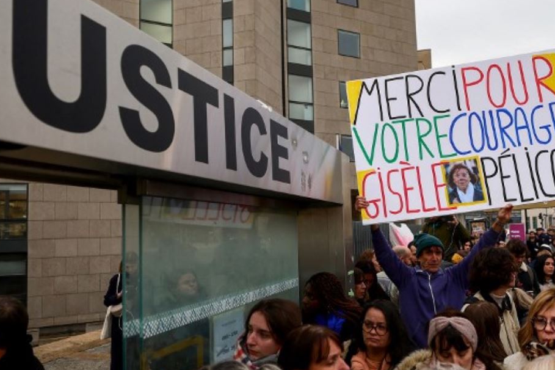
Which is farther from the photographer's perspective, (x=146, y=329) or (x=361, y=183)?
(x=361, y=183)

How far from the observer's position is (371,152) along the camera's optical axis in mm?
5060

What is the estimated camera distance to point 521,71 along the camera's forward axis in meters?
4.88

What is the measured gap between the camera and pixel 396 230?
339 inches

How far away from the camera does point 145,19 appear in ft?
72.7

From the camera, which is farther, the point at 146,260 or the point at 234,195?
the point at 234,195

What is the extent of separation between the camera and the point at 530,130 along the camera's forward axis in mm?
4709

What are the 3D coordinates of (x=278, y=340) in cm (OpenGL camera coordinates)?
(2, -93, -312)

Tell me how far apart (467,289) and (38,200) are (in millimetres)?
16695

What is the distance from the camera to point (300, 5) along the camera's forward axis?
27.0 meters

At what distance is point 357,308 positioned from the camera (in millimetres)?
4202

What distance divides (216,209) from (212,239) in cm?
23

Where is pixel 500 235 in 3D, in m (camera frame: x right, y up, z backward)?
(1.95, -0.45, -4.40)

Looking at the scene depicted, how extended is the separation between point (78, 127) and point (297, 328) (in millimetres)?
1515

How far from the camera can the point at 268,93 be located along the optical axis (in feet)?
75.6

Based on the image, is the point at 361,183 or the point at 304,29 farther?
the point at 304,29

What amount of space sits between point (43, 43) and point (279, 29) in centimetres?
2416

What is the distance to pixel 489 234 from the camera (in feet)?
14.3

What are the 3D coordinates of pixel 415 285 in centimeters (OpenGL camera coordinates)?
(125, -91, -462)

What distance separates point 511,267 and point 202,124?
2.83 metres

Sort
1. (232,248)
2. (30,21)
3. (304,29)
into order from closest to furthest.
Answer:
(30,21), (232,248), (304,29)

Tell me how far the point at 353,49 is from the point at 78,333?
18646 mm

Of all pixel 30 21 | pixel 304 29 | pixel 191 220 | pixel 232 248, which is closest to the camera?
pixel 30 21
